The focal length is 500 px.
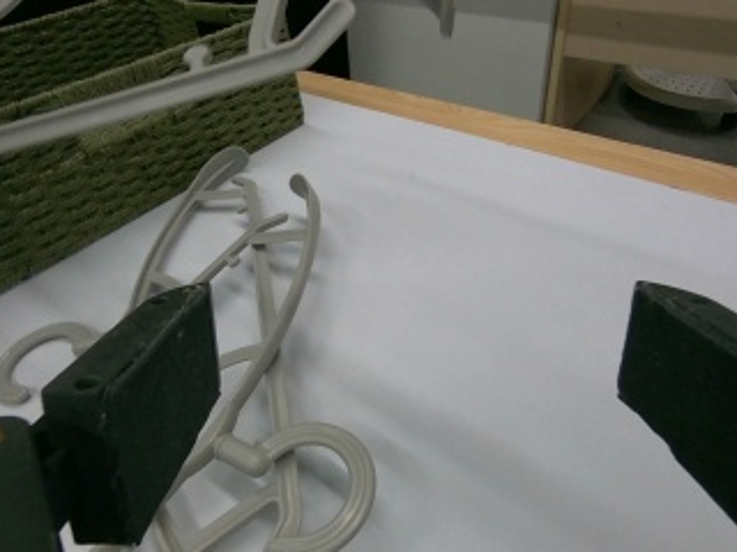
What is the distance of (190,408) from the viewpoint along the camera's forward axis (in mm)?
85

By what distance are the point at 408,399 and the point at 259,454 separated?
0.091m

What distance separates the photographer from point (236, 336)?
0.332 m

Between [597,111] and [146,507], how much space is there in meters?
2.037

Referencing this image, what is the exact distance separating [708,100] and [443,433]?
180.2 centimetres

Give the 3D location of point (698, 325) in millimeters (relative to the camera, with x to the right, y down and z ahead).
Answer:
(51, 8, 77)

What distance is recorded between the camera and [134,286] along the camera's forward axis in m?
0.380

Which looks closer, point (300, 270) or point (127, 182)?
point (300, 270)

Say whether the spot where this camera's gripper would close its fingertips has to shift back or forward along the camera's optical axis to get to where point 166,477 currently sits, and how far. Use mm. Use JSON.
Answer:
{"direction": "back", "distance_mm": 35}

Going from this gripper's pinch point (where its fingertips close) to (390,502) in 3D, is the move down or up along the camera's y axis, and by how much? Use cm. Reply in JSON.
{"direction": "down", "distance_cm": 10.3}

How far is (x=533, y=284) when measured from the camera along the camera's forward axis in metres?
0.342

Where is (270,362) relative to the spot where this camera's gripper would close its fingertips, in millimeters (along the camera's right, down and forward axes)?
(-65, 42, 170)

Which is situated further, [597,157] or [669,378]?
[597,157]

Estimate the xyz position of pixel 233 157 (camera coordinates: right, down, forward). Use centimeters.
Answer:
(-13.0, -11.4, 48.4)

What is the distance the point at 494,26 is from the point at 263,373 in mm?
1480

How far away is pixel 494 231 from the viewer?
1.275 ft

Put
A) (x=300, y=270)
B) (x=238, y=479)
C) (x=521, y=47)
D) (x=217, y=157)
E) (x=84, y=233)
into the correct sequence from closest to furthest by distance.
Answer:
(x=238, y=479) → (x=300, y=270) → (x=84, y=233) → (x=217, y=157) → (x=521, y=47)

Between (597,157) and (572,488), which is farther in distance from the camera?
(597,157)

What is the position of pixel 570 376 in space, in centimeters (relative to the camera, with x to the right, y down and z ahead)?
(11.5, 5.7, 28.4)

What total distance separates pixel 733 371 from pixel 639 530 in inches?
7.63

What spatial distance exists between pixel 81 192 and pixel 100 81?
0.088 m

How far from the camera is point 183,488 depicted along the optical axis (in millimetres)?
257

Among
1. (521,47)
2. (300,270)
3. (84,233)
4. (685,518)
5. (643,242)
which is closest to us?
(685,518)

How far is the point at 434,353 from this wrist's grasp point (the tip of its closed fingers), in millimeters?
200

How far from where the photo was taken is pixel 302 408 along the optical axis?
0.940 feet

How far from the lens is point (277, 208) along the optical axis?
44.1 cm

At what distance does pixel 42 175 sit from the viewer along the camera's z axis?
1.246 ft
